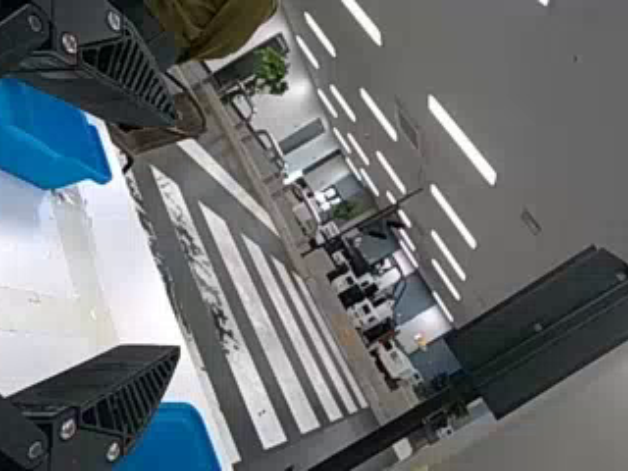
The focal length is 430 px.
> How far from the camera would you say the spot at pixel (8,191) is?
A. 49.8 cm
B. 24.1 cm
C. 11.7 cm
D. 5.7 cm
A
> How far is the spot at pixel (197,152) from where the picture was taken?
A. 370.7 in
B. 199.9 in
B
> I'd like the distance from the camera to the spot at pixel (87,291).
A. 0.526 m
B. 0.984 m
A
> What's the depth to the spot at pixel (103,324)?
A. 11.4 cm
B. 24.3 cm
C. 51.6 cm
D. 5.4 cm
C
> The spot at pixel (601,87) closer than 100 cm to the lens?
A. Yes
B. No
B
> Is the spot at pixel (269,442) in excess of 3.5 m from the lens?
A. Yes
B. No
B
